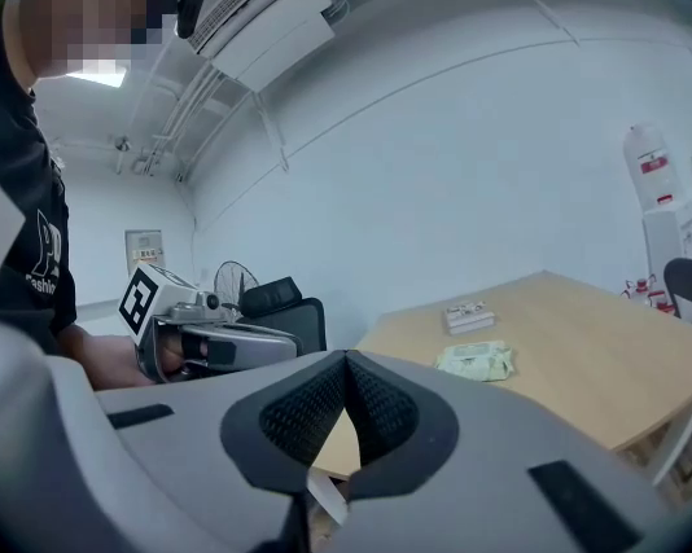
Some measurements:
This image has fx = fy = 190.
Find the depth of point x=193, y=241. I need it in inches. 89.1 in
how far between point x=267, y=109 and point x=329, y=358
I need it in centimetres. 228.4 cm
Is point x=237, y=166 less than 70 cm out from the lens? Nope
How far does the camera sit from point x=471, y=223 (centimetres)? 97.5 cm
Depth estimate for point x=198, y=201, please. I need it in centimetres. 218.1 cm
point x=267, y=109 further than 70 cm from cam Yep
